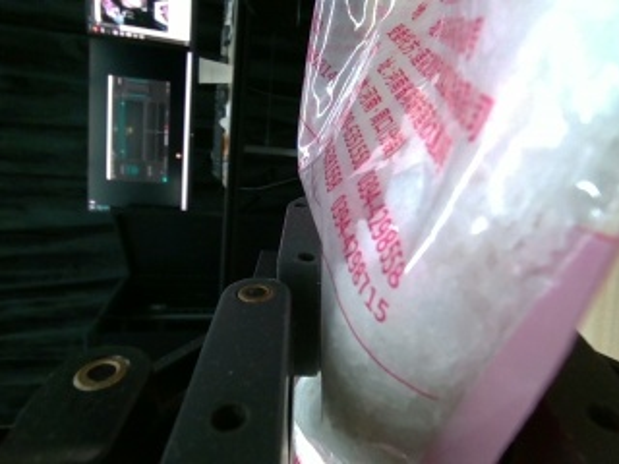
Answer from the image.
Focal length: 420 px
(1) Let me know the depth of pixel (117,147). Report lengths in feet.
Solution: Pixel (117,147) appears at a camera distance of 5.2 feet.
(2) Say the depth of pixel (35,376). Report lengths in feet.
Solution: In this image, the depth of pixel (35,376) is roughly 7.1 feet.
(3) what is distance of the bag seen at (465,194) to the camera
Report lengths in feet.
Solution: The depth at the bag seen at (465,194) is 0.2 feet.
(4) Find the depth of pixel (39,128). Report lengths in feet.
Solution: From the lens, pixel (39,128) is about 6.2 feet away.
